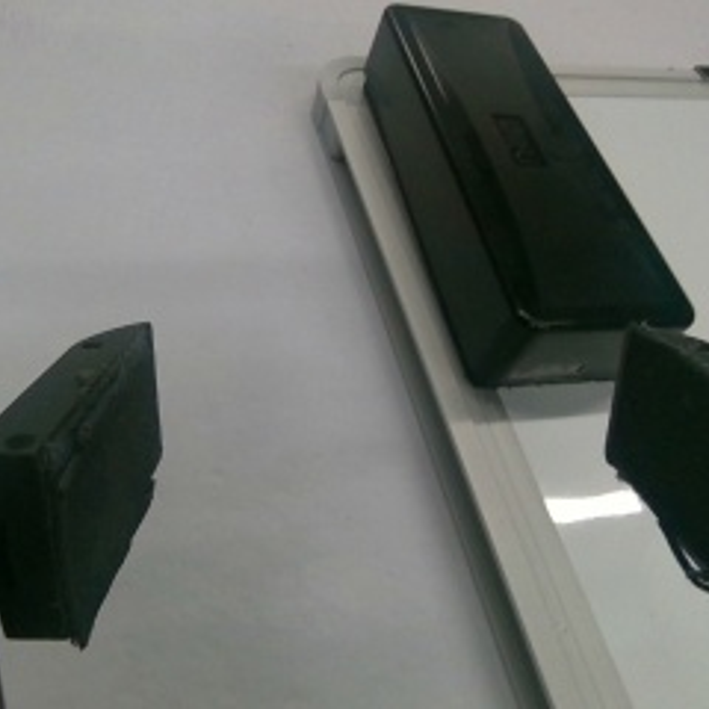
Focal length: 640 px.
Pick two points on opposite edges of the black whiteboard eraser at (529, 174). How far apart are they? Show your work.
Physical span ≈ 5.8 cm
Endpoints: (418, 242), (590, 138)
Span in the image = √((590 − 418)² + (242 − 138)²) = 201 px
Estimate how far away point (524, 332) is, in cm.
13.8
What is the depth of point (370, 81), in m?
0.21
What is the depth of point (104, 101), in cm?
20.9
